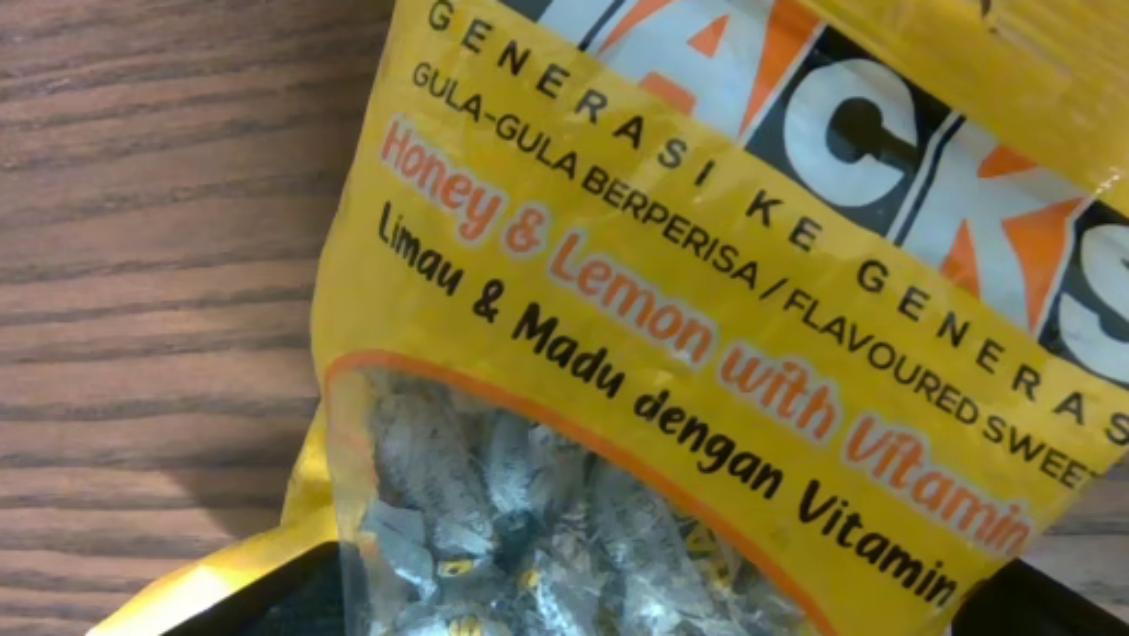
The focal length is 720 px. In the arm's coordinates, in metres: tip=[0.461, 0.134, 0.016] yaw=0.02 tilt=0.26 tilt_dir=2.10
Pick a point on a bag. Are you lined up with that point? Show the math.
Bag: at (829, 218)
Where the gripper would land: (649, 583)
Gap right in the picture ≈ 0.020 m
Gap up in the picture ≈ 0.050 m
Picture right, in the arm's axes = (cos(yaw), sin(yaw)) = (cos(0.02), sin(0.02)) = (1.000, 0.020)
Picture up, in the arm's axes = (-sin(yaw), cos(yaw)) = (-0.020, 1.000)
Move = gap right × picture right + gap up × picture up = 0.020 × (1.000, 0.020) + 0.050 × (-0.020, 1.000) = (0.019, 0.050) m
Target = tip + move = (0.461, 0.134) + (0.019, 0.050) = (0.480, 0.184) m
Distance to move = √(0.019² + 0.050²) = 0.053 m
Lined up (within 0.02 m)? 0.053 ≥ 0.02, so no
